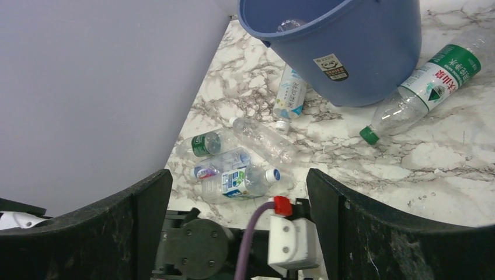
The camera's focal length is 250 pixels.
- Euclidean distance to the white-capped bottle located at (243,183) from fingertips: 39.8 centimeters
